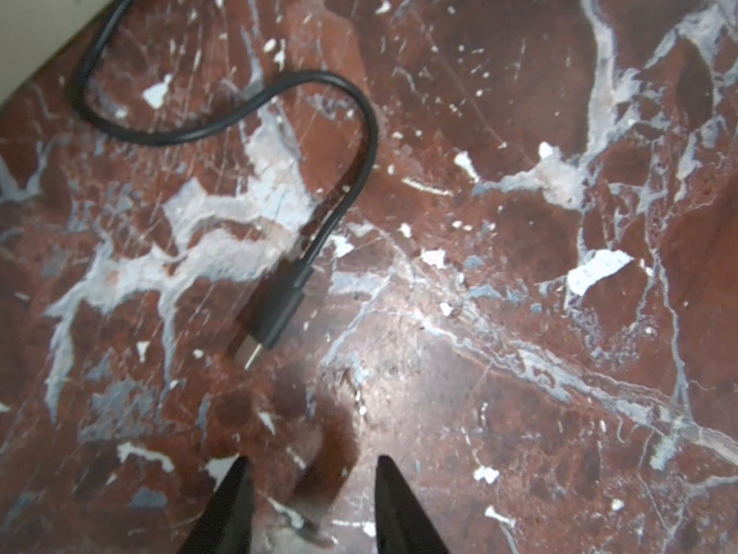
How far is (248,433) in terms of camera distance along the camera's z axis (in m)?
0.10

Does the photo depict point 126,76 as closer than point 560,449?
Yes

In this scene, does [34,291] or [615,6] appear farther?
[615,6]

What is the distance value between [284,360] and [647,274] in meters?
0.13

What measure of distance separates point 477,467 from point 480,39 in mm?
125

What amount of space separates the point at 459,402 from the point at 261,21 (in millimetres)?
119

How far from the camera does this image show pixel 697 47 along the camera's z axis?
15.0 cm

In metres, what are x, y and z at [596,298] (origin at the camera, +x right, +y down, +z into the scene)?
(0.076, 0.007, 0.139)

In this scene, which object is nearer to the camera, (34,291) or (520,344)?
(34,291)

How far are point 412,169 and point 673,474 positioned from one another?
0.14 meters

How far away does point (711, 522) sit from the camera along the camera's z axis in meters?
0.16

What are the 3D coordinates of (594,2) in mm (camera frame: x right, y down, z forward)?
(73, -85, 133)

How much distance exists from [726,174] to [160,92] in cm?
19.8

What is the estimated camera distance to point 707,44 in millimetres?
152

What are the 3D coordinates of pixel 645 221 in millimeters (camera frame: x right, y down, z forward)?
(95, -19, 145)

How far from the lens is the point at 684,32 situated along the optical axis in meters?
0.15

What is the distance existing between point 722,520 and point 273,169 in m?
0.21

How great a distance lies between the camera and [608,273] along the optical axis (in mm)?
140

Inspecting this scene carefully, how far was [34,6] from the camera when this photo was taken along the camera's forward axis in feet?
0.21

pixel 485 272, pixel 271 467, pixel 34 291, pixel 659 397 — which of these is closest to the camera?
pixel 34 291

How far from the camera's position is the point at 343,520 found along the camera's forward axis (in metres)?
0.11

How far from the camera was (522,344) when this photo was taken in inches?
5.07

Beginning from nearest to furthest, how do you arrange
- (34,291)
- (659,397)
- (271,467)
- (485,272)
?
1. (34,291)
2. (271,467)
3. (485,272)
4. (659,397)
